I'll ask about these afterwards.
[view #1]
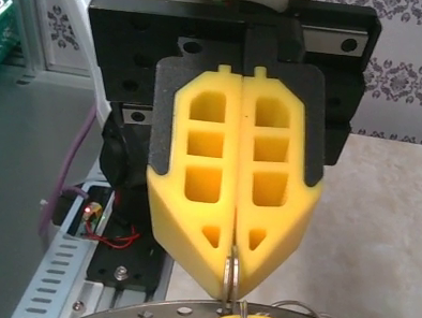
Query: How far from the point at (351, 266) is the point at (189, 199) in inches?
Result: 15.2 inches
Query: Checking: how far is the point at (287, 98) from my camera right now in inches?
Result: 5.0 inches
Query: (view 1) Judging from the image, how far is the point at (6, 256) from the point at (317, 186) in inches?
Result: 15.8 inches
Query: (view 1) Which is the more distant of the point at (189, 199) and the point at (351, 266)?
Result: The point at (351, 266)
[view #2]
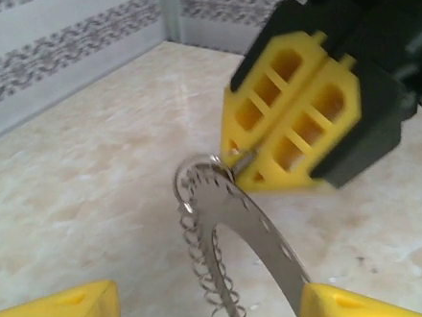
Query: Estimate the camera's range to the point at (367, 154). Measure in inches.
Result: 5.1 inches
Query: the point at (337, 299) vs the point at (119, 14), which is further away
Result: The point at (119, 14)
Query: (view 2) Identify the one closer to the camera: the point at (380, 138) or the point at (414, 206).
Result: The point at (380, 138)
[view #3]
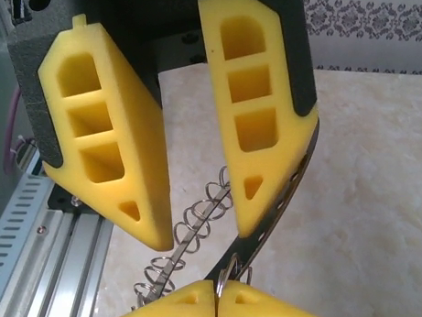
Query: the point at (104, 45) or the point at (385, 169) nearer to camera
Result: The point at (104, 45)
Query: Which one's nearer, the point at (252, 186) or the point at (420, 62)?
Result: The point at (252, 186)
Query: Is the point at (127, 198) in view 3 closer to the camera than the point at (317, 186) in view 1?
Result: Yes
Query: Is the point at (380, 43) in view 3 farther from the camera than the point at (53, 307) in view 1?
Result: Yes
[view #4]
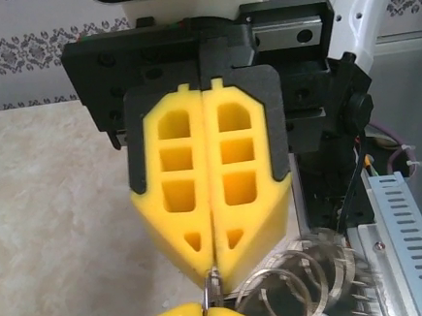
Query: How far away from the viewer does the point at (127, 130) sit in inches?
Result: 4.9 inches
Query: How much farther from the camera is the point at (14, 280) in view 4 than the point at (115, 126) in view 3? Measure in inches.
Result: 13.0 inches
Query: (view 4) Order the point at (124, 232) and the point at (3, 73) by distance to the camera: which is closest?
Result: The point at (124, 232)
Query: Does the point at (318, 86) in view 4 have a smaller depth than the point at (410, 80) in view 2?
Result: No
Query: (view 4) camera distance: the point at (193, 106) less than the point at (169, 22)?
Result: Yes
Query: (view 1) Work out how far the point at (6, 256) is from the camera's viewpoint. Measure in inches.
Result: 17.0 inches
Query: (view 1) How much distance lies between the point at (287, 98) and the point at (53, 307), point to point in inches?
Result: 13.8 inches
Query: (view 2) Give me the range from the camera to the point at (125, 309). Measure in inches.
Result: 14.1 inches
